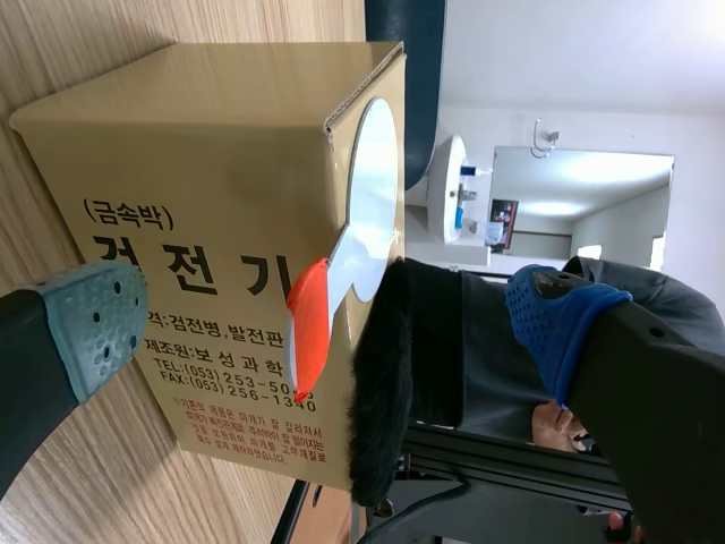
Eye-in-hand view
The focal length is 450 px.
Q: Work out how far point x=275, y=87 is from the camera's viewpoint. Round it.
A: Depth: 13 cm.
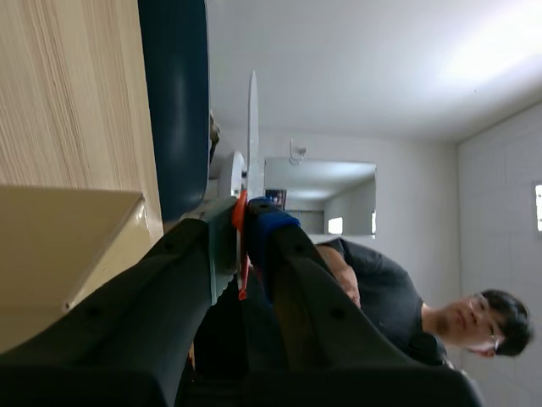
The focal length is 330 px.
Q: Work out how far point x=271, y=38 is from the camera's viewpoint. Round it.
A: Depth: 158 cm.
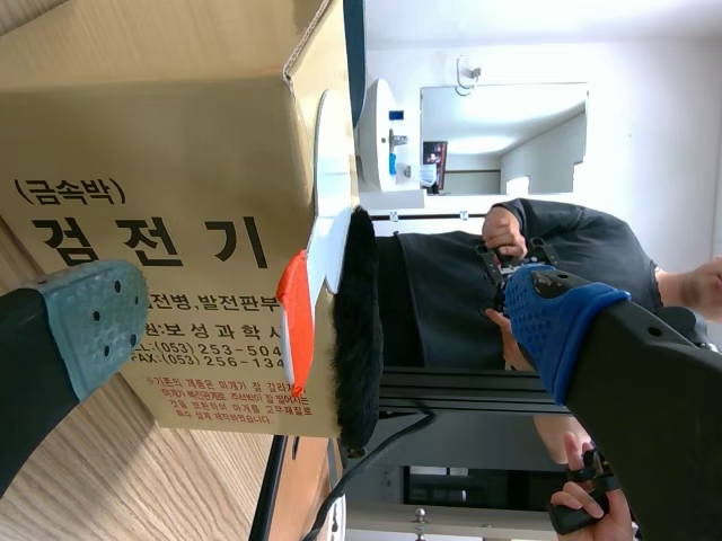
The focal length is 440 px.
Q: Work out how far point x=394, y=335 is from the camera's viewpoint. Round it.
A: Depth: 95 cm.
